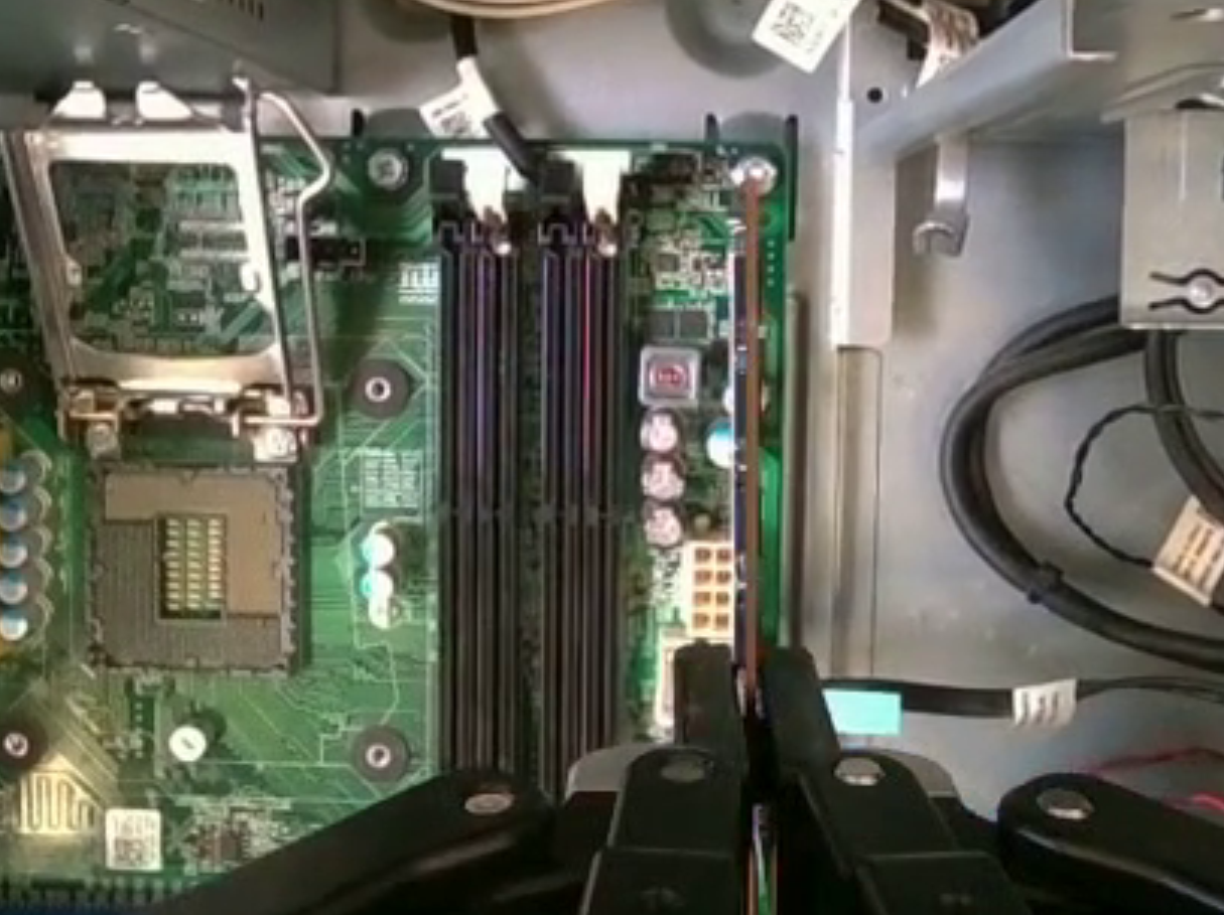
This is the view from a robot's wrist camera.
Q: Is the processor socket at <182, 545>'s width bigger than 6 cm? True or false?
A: False
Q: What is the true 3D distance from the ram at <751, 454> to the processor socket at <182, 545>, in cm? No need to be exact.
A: 12
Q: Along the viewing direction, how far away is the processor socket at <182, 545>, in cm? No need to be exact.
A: 24
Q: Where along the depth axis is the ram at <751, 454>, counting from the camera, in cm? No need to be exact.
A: 23
